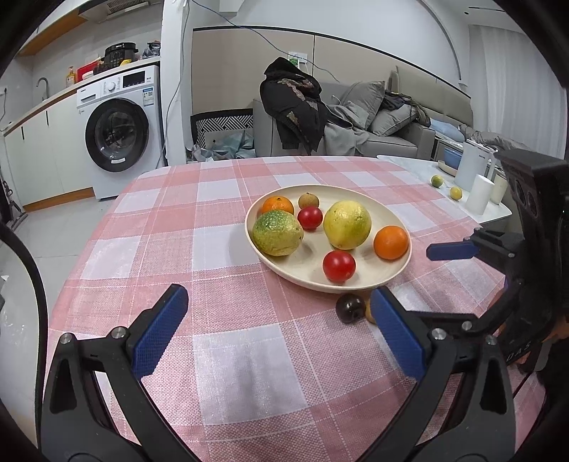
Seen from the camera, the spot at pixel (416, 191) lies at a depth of 405 mm.
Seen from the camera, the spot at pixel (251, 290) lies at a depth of 196 mm.
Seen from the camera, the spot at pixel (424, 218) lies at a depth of 315 mm.
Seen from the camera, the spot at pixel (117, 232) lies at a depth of 247 mm.
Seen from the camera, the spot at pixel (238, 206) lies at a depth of 318 mm.
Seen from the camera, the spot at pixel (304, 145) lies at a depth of 1066 mm.
